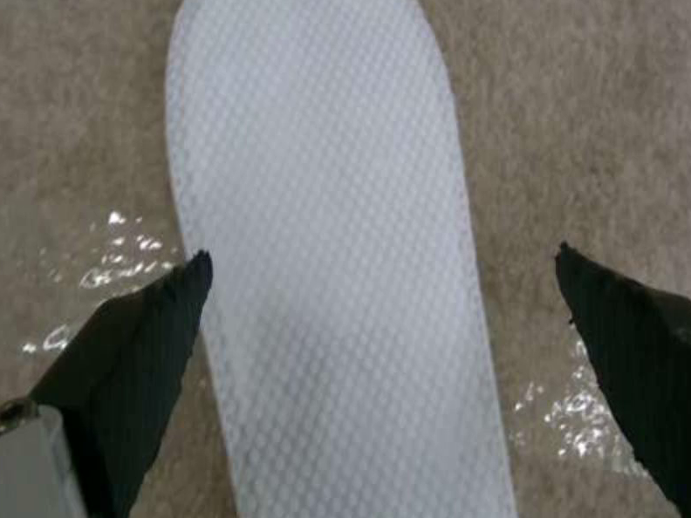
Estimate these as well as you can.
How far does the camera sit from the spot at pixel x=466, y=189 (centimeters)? Around 17.0 centimeters.
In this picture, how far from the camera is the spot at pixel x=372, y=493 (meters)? 0.141 meters.
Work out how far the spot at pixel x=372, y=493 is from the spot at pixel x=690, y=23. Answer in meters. I'd say 0.226 meters.
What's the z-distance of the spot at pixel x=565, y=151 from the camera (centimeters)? Looks like 18.5 centimeters.
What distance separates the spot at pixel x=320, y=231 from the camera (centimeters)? Approximately 15.8 centimeters.
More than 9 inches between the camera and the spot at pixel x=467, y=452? no
